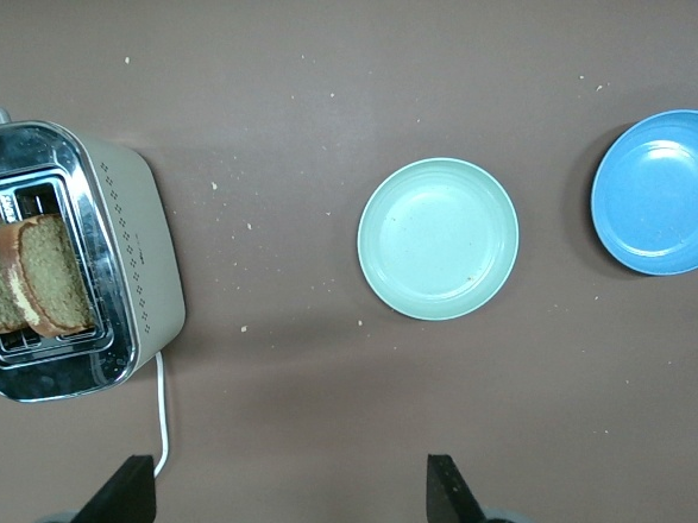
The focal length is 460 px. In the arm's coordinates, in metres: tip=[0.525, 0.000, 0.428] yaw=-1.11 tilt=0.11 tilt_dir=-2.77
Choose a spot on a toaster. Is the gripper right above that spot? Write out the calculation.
Toaster: pixel (132, 256)
Spot straight below the gripper: (316, 274)
Offset right in the image ≈ -0.174 m
Offset up in the image ≈ 0.044 m
Image right, in the arm's axes = (cos(yaw), sin(yaw)) = (cos(-1.11), sin(-1.11)) = (0.445, -0.896)
Image up, in the arm's axes = (-sin(yaw), cos(yaw)) = (0.896, 0.445)
Move = offset right × image right + offset up × image up = -0.174 × (0.445, -0.896) + 0.044 × (0.896, 0.445) = (-0.038, 0.175) m
Goal = tip + move = (0.525, 0.000) + (-0.038, 0.175) = (0.487, 0.175) m
Length of the move = √((-0.038)² + 0.175²) = 0.179 m
Lined up (within 0.02 m)? 0.179 ≥ 0.02, so no
